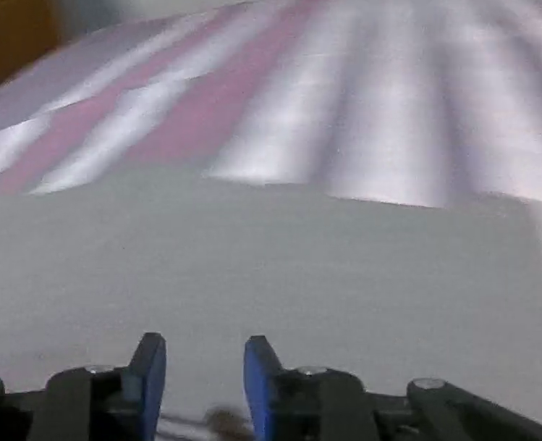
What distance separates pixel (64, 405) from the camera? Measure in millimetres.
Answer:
80 mm
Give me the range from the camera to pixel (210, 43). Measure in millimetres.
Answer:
868 mm
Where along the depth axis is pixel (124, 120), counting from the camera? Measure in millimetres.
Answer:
600 mm
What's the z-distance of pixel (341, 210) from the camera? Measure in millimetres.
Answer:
340 mm
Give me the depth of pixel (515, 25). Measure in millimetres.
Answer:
636 mm
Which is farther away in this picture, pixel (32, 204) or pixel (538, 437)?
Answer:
Pixel (32, 204)
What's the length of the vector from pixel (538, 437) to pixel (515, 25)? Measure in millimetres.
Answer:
700 mm
